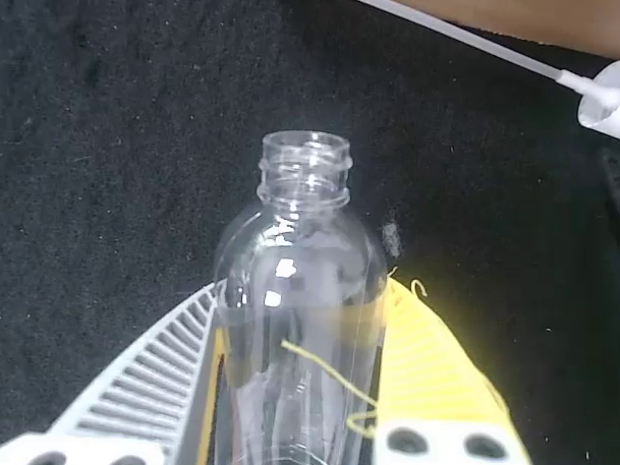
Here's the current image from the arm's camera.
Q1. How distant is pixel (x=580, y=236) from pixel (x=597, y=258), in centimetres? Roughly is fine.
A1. ~1 centimetre

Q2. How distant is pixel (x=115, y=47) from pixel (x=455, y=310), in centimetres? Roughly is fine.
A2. ~16 centimetres

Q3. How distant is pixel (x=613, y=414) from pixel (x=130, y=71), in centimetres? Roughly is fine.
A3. ~23 centimetres

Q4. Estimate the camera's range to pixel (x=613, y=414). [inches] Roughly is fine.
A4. ~7 inches

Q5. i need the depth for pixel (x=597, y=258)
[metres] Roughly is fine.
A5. ~0.18 metres

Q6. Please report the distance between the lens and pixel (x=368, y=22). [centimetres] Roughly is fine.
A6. ~17 centimetres

